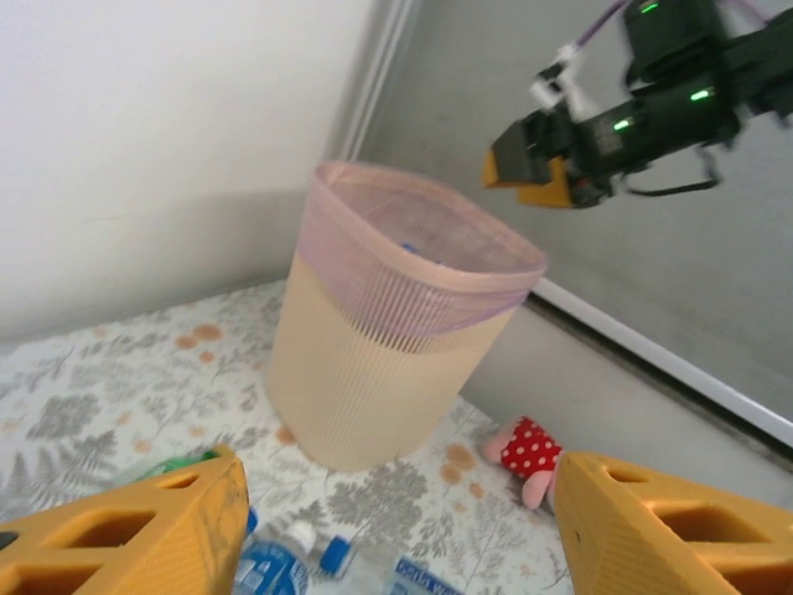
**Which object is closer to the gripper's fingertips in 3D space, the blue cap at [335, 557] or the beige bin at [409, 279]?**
The beige bin.

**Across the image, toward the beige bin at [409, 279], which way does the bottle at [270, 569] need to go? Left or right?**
Right.

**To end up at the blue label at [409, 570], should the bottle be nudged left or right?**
Right.

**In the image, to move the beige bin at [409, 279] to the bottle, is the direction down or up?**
Down.

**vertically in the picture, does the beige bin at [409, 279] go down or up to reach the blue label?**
Down.

